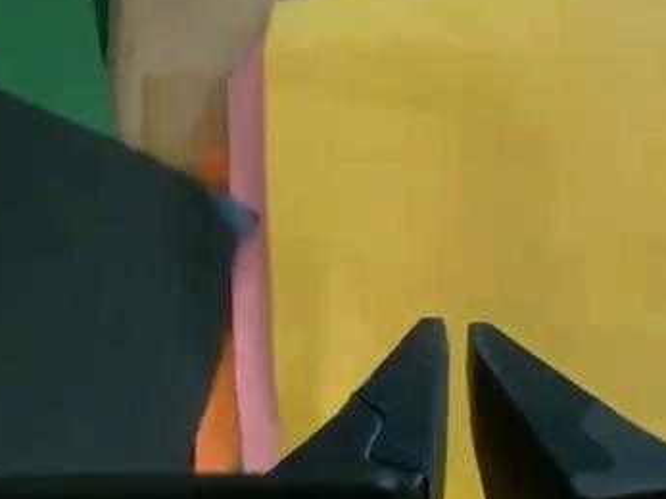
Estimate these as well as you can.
Please tell me whether pixel x=643, y=323 or pixel x=20, y=377 is farther from the camera.
a) pixel x=643, y=323
b) pixel x=20, y=377
b) pixel x=20, y=377
Length of the straight line joining pixel x=20, y=377 and pixel x=108, y=102?
a) 3.5 in
b) 18.4 in
c) 6.1 in
d) 10.6 in
a) 3.5 in
what is distance of pixel x=108, y=102 to the camera
a) 7.0 in
b) 73.7 in
c) 33.6 in
d) 15.3 in
a) 7.0 in
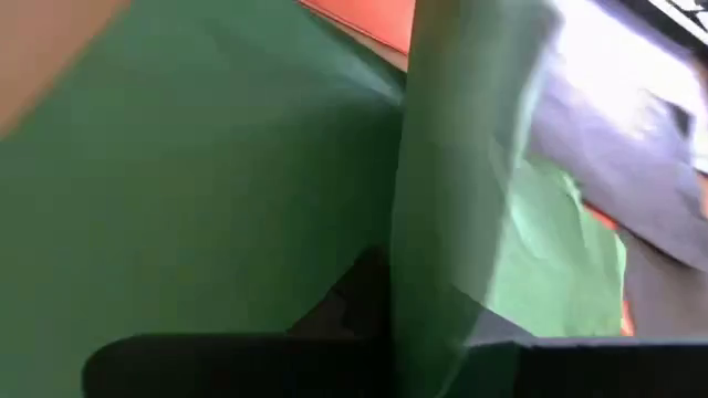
Please tell me whether pixel x=186, y=37 or pixel x=176, y=263 is farther from the camera.
a) pixel x=186, y=37
b) pixel x=176, y=263
a) pixel x=186, y=37
Length of the straight line joining pixel x=337, y=224 and pixel x=198, y=332?
a) 2.1 in
b) 3.0 in
c) 4.2 in
b) 3.0 in
what is distance of pixel x=76, y=187 to the camera
a) 5.3 in
b) 9.6 in
a) 5.3 in
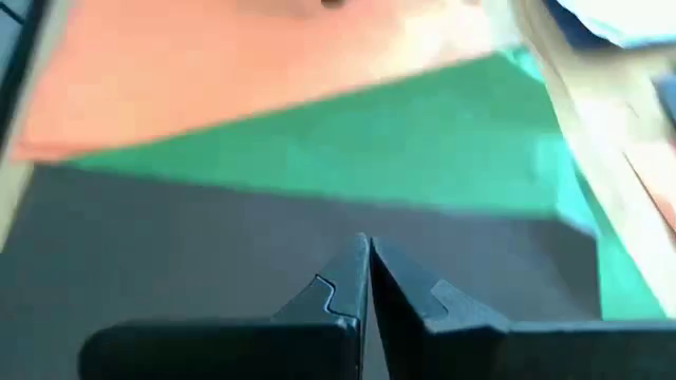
Please tell me whether pixel x=306, y=34 or pixel x=659, y=239 is farther from the camera.
a) pixel x=306, y=34
b) pixel x=659, y=239
a) pixel x=306, y=34
Length of the straight line joining pixel x=540, y=105 and pixel x=448, y=39?
a) 11.7 in
b) 5.8 in
c) 2.9 in
d) 23.7 in
c) 2.9 in
what is distance of pixel x=137, y=248 to the camera
a) 10.4 in
b) 15.3 in
c) 7.1 in
d) 22.5 in
c) 7.1 in
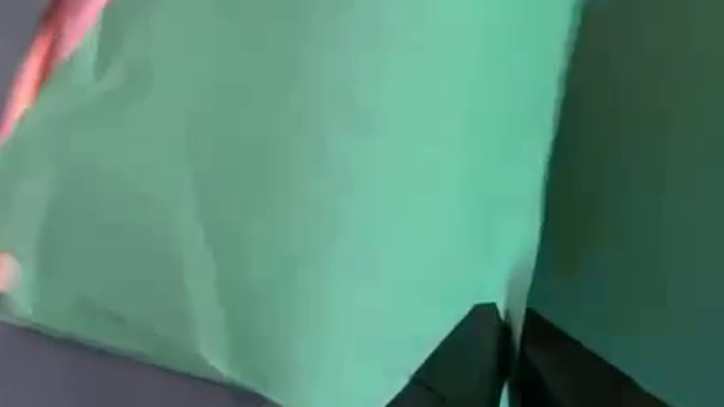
Please tell me whether pixel x=511, y=386 or pixel x=248, y=15 is farther from the camera.
a) pixel x=248, y=15
b) pixel x=511, y=386
a) pixel x=248, y=15
Length of the straight line joining pixel x=91, y=107 and pixel x=22, y=164?
a) 0.9 in
b) 1.5 in
b) 1.5 in
what is distance of pixel x=22, y=164 to the camera
a) 10.7 in
b) 5.0 in
c) 23.0 in
d) 49.5 in
a) 10.7 in
